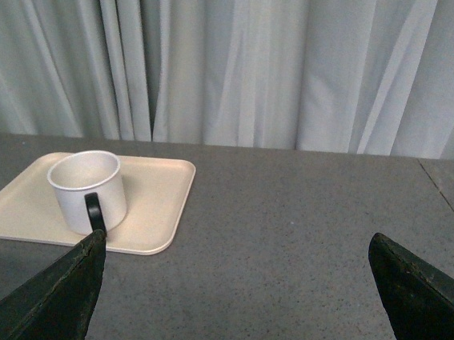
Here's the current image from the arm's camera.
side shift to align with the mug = Left by 19cm
